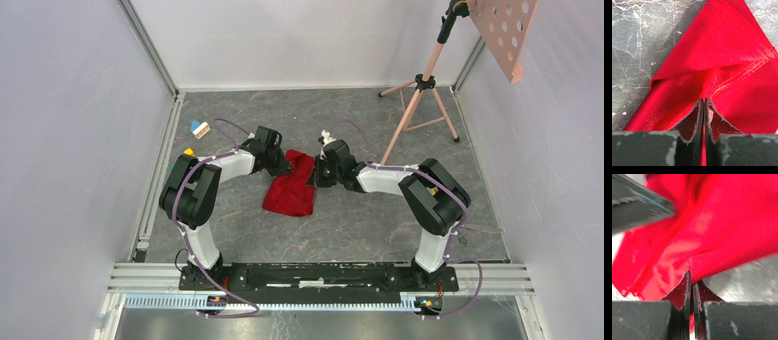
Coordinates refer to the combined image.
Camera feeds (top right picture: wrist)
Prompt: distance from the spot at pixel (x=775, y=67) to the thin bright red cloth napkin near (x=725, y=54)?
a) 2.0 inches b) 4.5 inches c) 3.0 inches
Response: c

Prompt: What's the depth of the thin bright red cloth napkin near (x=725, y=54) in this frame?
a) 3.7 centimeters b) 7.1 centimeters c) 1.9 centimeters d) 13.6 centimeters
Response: d

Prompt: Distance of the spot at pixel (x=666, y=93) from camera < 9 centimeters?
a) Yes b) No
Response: b

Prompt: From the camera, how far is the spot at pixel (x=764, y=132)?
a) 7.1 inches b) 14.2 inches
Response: a

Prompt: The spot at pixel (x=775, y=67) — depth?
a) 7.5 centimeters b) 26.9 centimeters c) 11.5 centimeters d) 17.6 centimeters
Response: d

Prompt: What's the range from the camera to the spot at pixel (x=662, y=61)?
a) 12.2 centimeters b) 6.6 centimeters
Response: a

